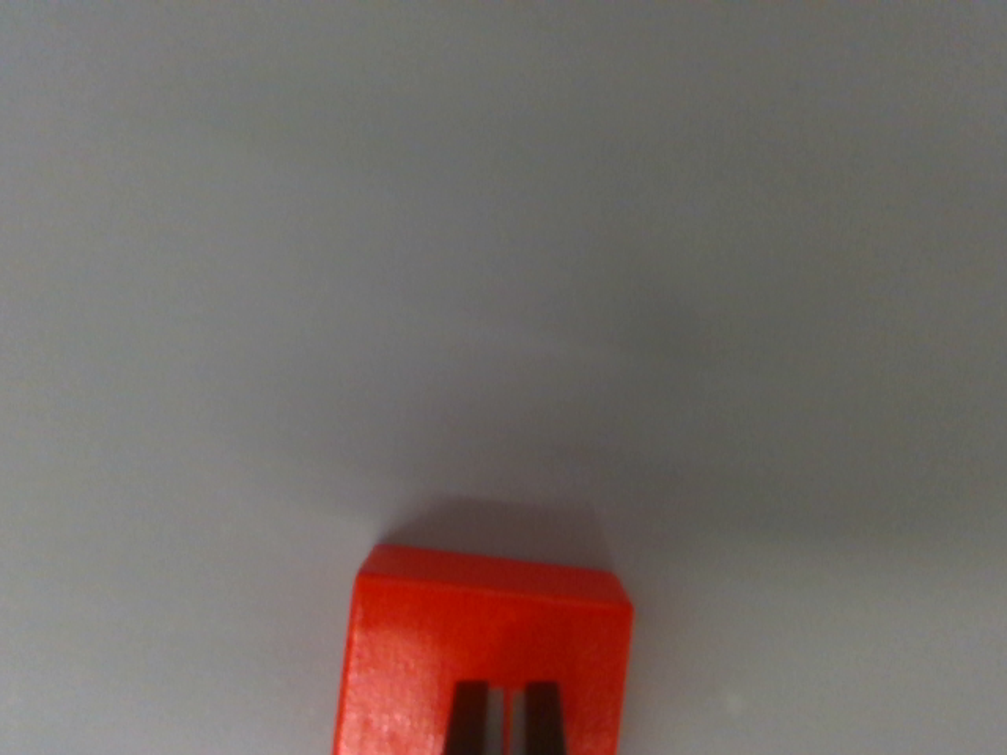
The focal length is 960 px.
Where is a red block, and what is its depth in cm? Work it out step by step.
Pixel: (483, 651)
Endpoints: (344, 647), (626, 679)
Size in pixels = √((626 - 344)² + (679 - 647)²) = 284 px
Physical size ≈ 4.4 cm
Distance from the camera = focal length × physical size / size in pixels = 960 × 4.4 / 284 = 14.9 cm
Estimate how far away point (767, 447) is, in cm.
16.7
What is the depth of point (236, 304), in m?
0.163
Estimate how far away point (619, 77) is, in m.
0.162
